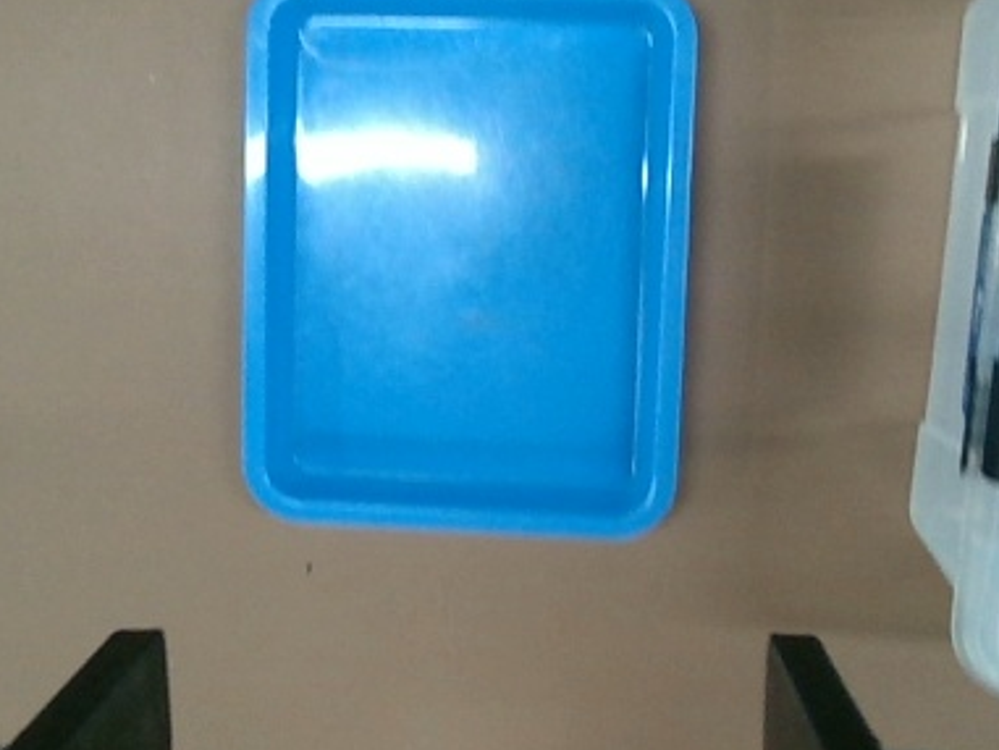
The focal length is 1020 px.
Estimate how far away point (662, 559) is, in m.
0.64
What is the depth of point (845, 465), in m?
0.63
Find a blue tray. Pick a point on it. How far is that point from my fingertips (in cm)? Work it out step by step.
Where the fingertips would meet: at (466, 694), depth ≈ 16.4 cm
Blue tray: at (465, 205), depth ≈ 62.9 cm
Forward = object depth − fingertip depth = 62.9 − 16.4 = 46.5 cm
Right of the fingertips ≈ -3.0 cm
Down from the fingertips ≈ -12.7 cm
Straight-line distance = √(forward² + right² + down²) = √(46.5² + (-3.0)² + (-12.7)²) = 48.3 cm
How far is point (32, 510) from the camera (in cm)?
66.3
